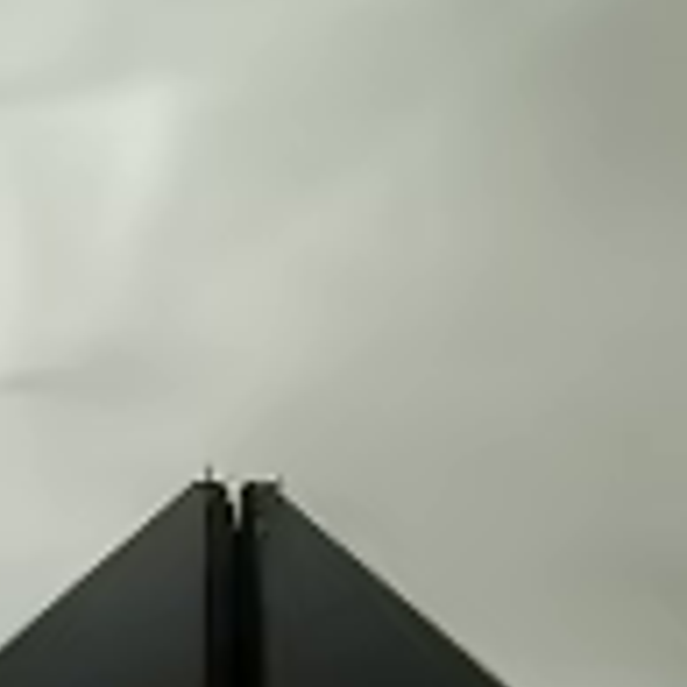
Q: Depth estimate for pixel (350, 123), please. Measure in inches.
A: 11.5 in.
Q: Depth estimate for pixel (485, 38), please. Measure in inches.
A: 12.3 in.
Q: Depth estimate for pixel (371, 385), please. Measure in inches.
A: 12.3 in.
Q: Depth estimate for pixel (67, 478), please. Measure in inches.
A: 10.4 in.
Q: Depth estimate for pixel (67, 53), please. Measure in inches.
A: 9.6 in.
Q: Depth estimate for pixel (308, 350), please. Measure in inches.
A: 11.7 in.
